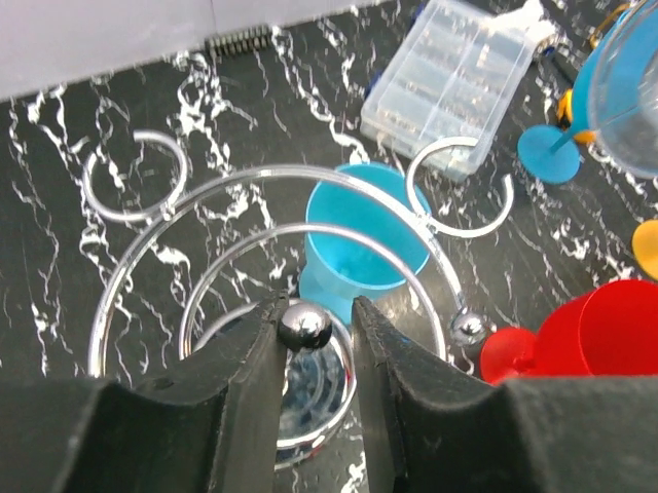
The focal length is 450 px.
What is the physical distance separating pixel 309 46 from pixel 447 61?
0.16 meters

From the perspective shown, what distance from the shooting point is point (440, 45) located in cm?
49.9

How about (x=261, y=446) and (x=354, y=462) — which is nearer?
(x=261, y=446)

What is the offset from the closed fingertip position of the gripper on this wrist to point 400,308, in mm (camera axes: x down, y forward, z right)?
(41, 284, 73)

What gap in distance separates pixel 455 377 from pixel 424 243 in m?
0.12

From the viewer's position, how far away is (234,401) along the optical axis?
0.07 m

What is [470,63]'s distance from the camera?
1.632ft

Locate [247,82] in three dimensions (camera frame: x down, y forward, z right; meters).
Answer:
(-0.186, 0.504, -0.093)

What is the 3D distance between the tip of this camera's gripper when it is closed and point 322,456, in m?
0.28

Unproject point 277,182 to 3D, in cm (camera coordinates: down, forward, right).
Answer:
(-6.7, 46.6, -5.4)

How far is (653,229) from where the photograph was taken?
491 mm

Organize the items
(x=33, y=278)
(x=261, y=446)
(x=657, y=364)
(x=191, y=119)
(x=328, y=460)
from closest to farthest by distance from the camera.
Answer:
(x=261, y=446) < (x=657, y=364) < (x=328, y=460) < (x=33, y=278) < (x=191, y=119)

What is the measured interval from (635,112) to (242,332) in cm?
12.6

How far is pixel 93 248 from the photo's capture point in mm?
422

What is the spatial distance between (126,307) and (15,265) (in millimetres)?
113

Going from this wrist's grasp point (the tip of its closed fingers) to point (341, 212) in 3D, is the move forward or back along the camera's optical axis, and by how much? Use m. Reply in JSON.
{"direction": "forward", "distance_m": 0.161}

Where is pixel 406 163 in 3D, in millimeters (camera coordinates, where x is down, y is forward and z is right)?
(-91, 489, 85)

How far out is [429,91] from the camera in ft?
1.56

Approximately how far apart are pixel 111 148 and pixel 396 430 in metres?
0.48

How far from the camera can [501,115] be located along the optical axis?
1.560 feet

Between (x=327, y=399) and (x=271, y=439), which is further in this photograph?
(x=327, y=399)

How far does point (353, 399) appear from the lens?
40.0 cm

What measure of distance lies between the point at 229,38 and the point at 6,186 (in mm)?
285

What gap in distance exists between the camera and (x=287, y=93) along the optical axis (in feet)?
1.66

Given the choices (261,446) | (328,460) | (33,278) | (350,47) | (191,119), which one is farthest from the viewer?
(350,47)

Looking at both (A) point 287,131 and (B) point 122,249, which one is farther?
(A) point 287,131

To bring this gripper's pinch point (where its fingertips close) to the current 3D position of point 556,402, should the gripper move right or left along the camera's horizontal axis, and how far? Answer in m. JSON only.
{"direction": "right", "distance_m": 0.020}
